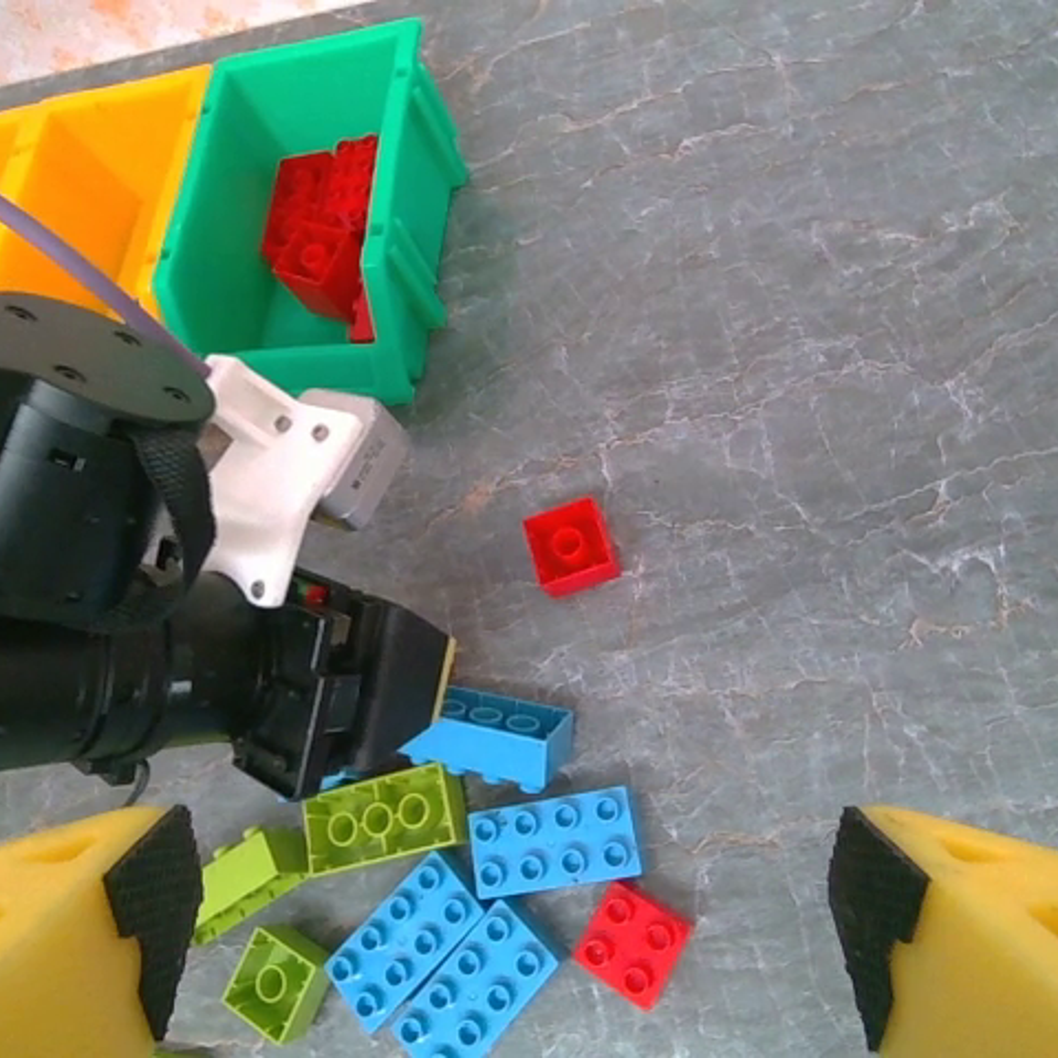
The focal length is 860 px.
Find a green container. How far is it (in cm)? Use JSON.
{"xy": [287, 100], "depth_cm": 45.8}
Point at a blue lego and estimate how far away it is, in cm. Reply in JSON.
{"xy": [428, 913], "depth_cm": 33.2}
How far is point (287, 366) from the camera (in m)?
0.410
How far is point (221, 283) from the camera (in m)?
0.440
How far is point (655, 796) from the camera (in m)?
0.334
